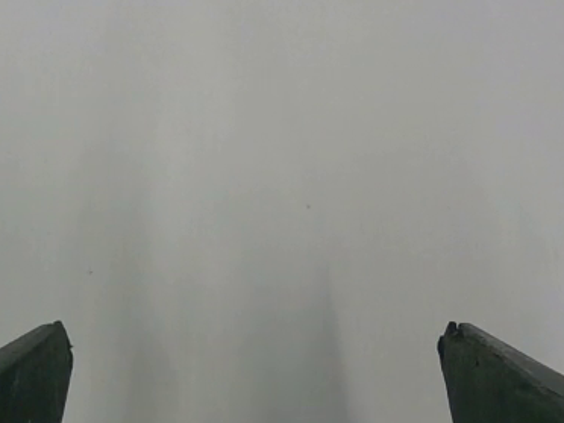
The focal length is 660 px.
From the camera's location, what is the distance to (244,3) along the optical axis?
267mm

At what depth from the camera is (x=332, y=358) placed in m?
0.22

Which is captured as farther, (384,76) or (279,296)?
(384,76)

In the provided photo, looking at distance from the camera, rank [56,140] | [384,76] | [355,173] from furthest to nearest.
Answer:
[384,76], [355,173], [56,140]

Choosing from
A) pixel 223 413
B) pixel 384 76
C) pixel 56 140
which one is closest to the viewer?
pixel 223 413

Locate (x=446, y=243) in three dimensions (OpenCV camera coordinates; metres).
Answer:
(0.062, 0.012, 0.249)

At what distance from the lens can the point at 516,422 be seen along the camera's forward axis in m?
0.11

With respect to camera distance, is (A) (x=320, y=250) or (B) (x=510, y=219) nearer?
(A) (x=320, y=250)

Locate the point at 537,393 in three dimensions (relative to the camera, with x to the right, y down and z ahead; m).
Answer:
(0.039, 0.028, 0.099)

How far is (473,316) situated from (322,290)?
5.8 centimetres

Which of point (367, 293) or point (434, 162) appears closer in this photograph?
point (367, 293)

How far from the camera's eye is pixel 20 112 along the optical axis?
0.23 m

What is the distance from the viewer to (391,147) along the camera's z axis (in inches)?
10.20

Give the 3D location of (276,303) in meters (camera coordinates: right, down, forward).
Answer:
(-0.002, 0.032, 0.223)

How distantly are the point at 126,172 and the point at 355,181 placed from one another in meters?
0.08

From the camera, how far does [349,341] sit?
0.736 ft

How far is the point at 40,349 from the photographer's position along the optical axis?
0.12m

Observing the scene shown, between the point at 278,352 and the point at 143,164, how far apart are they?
80 millimetres

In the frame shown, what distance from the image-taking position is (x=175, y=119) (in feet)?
0.79

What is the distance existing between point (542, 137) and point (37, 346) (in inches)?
9.02

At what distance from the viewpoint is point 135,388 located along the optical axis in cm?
20.0

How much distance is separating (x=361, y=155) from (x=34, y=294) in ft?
0.42

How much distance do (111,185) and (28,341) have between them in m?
0.10
